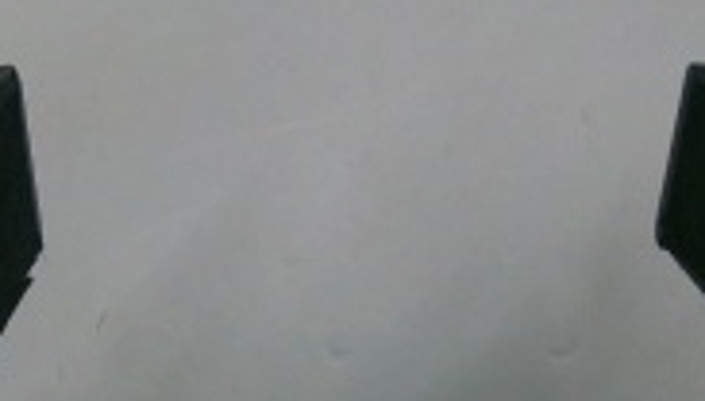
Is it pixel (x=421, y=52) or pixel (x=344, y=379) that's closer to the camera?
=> Pixel (x=344, y=379) is the nearer one.
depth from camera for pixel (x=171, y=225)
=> 16.9 centimeters, roughly.
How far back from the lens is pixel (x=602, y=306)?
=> 14.0 centimeters.
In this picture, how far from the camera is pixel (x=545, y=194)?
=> Roughly 15.4 centimeters.
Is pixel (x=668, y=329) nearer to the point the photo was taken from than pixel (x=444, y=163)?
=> Yes.
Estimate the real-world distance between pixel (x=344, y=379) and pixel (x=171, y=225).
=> I get 5.1 centimeters.
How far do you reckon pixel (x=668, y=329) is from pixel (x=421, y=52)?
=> It's about 7.8 centimeters.
